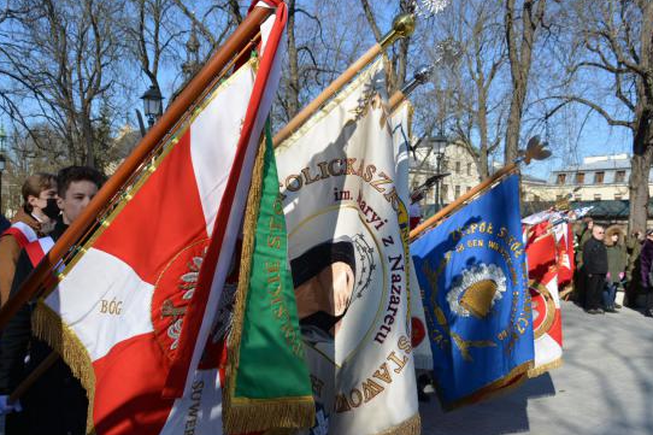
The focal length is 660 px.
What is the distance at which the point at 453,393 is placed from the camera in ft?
16.4

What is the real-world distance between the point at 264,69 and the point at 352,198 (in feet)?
3.72

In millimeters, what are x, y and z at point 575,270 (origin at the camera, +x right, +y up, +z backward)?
(5540, -1182, -14853)

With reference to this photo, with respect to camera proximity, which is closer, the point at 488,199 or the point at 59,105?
the point at 488,199

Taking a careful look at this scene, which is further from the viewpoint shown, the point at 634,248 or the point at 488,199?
the point at 634,248

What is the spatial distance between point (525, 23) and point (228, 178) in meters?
13.3

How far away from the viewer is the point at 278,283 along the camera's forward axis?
2.71 metres

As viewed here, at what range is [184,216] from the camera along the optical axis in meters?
2.73

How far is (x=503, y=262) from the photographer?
5.33 metres

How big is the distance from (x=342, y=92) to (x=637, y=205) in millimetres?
17591

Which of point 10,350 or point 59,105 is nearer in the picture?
point 10,350

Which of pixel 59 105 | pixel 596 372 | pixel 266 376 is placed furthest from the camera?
pixel 59 105

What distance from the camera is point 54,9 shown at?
1378 centimetres

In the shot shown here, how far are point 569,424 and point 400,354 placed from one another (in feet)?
10.7

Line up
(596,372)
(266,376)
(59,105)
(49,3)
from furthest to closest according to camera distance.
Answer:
1. (59,105)
2. (49,3)
3. (596,372)
4. (266,376)

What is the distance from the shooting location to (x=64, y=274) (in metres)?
2.64

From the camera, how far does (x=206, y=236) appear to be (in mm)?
2746

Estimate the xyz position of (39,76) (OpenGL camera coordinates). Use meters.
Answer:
(-6.28, 3.08, -14.38)

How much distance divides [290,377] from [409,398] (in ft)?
3.70

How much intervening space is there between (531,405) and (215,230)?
5.18 meters

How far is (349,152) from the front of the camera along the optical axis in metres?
3.61

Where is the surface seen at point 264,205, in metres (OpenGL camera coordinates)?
(-0.26, 0.05, -2.74)

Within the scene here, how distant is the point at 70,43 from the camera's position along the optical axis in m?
21.9
